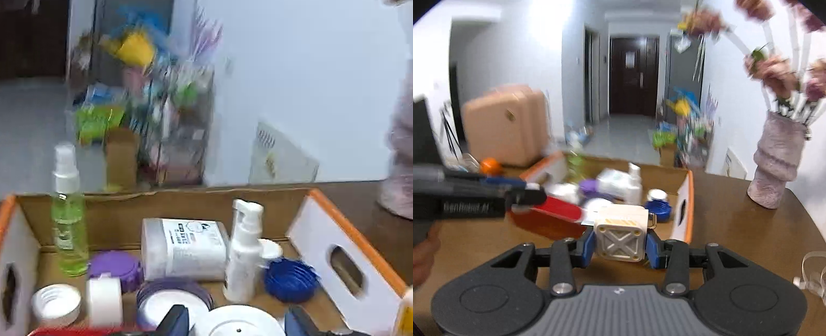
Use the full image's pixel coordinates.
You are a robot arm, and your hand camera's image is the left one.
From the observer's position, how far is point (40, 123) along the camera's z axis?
3.067m

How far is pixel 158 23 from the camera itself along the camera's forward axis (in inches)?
94.98

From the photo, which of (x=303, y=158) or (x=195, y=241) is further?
(x=303, y=158)

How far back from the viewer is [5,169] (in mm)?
2280

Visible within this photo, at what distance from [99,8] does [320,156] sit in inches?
84.57

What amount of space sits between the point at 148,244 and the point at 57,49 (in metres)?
4.425

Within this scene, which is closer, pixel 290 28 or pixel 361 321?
pixel 361 321

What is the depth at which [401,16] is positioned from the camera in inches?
33.85

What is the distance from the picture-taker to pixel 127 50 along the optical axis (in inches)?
98.71

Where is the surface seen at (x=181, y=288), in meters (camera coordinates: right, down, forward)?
(-0.024, 0.111, 0.364)

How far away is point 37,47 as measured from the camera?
13.552ft

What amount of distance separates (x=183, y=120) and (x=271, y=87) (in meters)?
0.694

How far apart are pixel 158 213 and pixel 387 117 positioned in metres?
0.733

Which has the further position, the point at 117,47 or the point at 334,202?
the point at 117,47

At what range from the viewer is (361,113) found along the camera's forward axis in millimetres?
1024

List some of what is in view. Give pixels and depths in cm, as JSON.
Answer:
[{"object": "white canister", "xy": [183, 246], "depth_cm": 36.7}, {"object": "blue lid", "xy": [289, 279], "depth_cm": 37.1}, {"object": "green spray bottle", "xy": [70, 227], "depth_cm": 35.1}, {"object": "cardboard box", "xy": [349, 233], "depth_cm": 37.5}, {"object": "white pump bottle", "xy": [243, 254], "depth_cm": 34.2}]

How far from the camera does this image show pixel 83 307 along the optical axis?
33.5cm

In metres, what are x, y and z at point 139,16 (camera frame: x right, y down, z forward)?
(-0.437, -0.979, 2.460)
